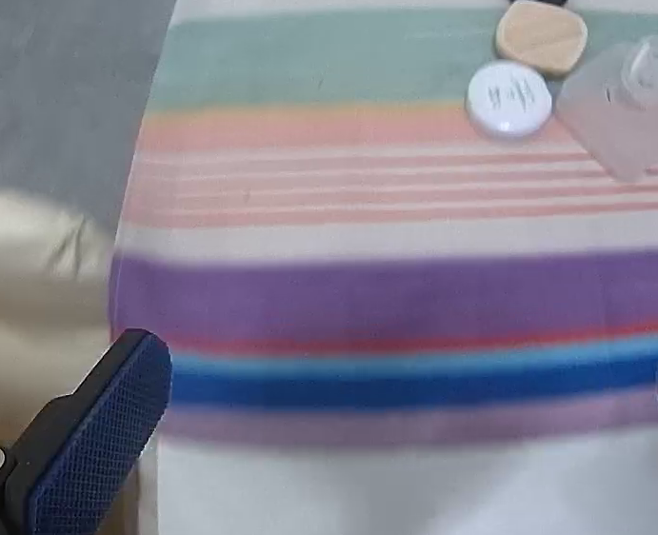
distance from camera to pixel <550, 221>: 34 cm
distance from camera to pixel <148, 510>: 37 cm
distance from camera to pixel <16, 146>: 94 cm
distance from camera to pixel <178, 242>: 36 cm
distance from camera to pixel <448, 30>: 39 cm
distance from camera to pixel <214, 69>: 40 cm
